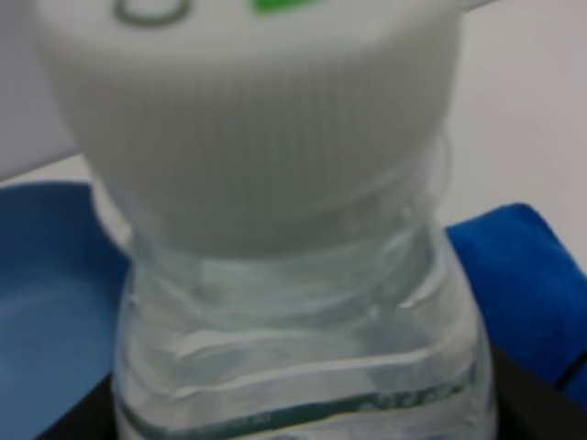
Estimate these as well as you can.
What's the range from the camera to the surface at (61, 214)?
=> 25.5 centimetres
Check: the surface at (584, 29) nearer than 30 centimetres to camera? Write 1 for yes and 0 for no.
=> 0
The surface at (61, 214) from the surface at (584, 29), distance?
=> 47.0 centimetres
